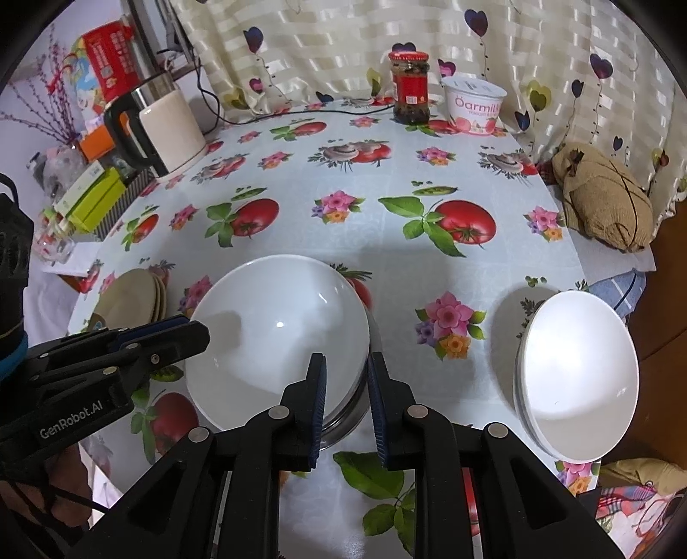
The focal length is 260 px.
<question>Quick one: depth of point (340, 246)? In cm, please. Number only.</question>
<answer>25.4</answer>
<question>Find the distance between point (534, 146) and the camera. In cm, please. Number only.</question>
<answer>41.8</answer>
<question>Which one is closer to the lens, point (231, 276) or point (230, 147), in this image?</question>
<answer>point (231, 276)</answer>
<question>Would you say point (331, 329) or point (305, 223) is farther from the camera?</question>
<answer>point (305, 223)</answer>
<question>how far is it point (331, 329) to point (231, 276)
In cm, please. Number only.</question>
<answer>7.2</answer>
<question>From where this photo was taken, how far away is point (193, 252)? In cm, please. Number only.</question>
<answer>29.2</answer>
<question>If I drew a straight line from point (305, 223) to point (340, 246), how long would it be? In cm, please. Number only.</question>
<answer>5.5</answer>
